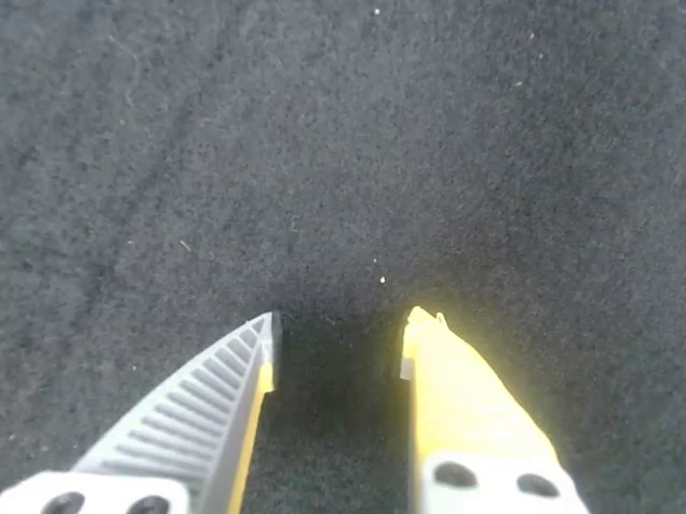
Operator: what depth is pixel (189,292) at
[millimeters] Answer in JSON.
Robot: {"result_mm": 144}
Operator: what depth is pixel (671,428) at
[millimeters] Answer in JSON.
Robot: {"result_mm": 150}
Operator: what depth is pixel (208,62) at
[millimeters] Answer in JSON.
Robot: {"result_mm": 133}
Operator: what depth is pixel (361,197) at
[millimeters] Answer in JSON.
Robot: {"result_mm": 138}
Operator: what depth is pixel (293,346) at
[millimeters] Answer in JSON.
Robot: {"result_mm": 142}
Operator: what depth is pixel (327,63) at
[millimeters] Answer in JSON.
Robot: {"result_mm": 131}
